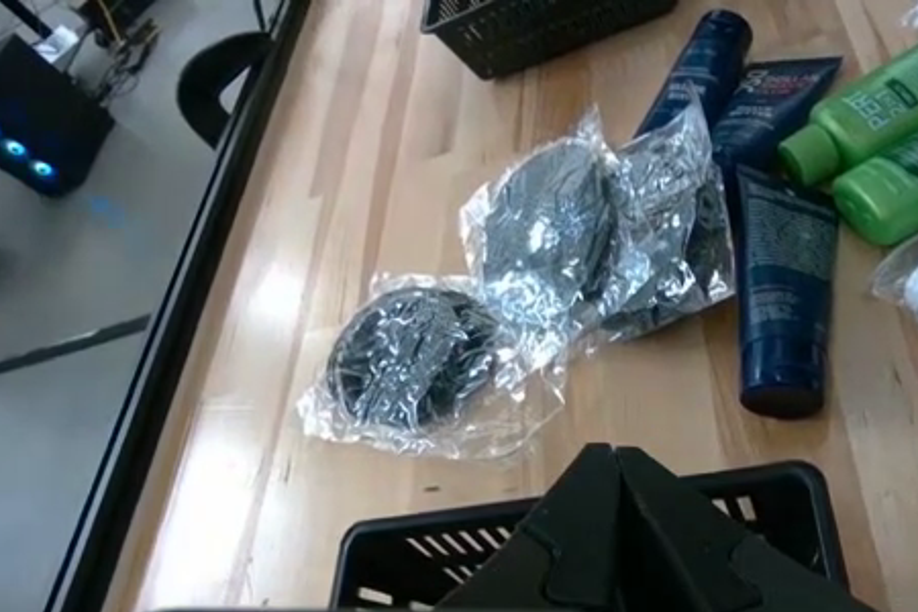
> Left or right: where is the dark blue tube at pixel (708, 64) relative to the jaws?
right
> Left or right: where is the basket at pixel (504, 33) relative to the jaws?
left
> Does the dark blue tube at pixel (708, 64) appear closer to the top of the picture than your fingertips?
yes
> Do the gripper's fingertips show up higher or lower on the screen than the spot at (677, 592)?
higher
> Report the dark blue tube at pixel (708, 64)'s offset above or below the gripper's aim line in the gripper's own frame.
87 mm up
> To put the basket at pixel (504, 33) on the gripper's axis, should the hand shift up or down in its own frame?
up
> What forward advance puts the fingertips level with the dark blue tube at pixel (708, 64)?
245 mm
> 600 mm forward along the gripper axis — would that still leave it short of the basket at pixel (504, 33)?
no
